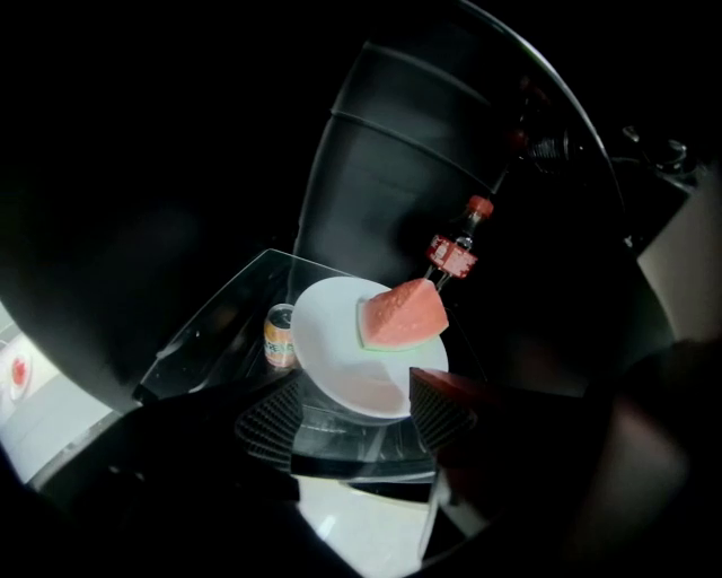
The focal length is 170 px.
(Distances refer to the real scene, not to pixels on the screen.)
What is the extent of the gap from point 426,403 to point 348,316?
3.27 inches

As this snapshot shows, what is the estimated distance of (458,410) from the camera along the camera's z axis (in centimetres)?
4.7

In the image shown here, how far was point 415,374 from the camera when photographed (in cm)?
8.2

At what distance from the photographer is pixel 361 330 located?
0.416ft

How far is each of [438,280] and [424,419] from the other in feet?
0.54

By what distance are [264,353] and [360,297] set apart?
0.23 m

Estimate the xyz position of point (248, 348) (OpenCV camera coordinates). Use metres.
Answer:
(-0.160, 0.085, 0.211)

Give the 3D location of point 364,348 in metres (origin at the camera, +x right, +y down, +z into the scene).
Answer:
(0.003, 0.043, 0.119)

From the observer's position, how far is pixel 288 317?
0.24 m

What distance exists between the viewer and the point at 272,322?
23.1 centimetres

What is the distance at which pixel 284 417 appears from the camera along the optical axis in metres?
0.07

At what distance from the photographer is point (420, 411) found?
73 millimetres

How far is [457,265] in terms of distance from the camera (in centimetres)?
17.5

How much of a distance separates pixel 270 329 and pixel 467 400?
0.25 m
